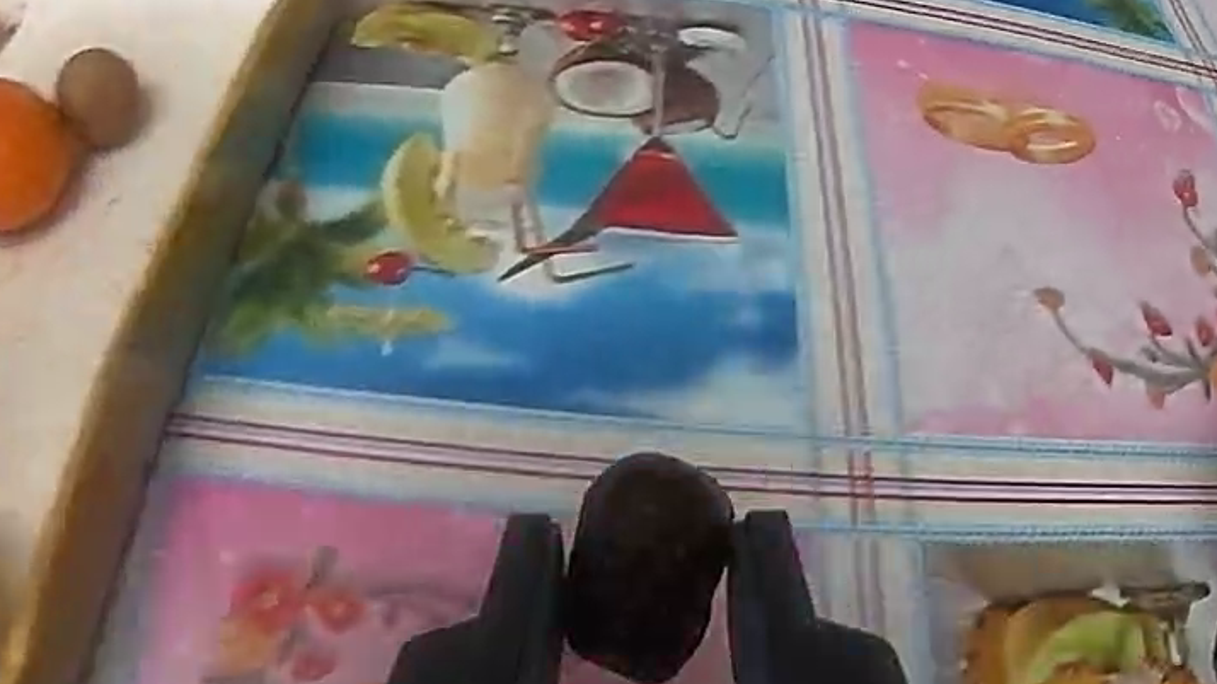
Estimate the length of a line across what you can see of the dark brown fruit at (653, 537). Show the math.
Actual size ~ 2.6 cm
Edges: (608, 670), (680, 459)
Size in pixels = sqrt((680 - 608)**2 + (670 - 459)**2) = 223 px
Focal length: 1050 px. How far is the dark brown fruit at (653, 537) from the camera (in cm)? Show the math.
Distance from the camera = focal length * actual size / size in pixels = 1050 * 2.6 / 223 = 12.2 cm
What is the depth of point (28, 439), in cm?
17.7
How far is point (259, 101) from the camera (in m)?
0.199
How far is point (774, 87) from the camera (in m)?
0.264
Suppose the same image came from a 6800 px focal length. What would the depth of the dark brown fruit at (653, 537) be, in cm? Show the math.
Distance from the camera = focal length * actual size / size in pixels = 6800 * 2.6 / 223 = 79.3 cm
